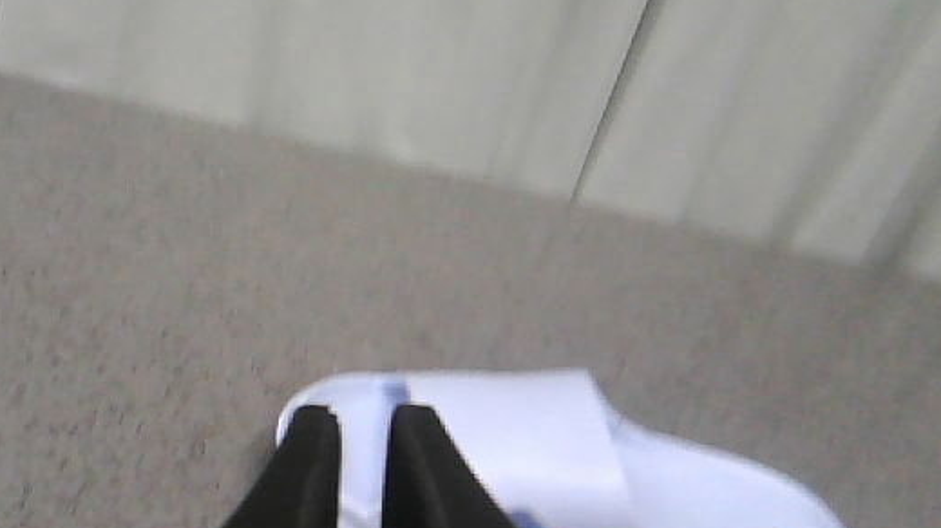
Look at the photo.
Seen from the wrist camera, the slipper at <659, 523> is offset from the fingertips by 4.6 in to the right.
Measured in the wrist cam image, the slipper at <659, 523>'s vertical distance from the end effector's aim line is 6.4 in down.
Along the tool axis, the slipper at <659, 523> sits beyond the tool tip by 7.4 in.
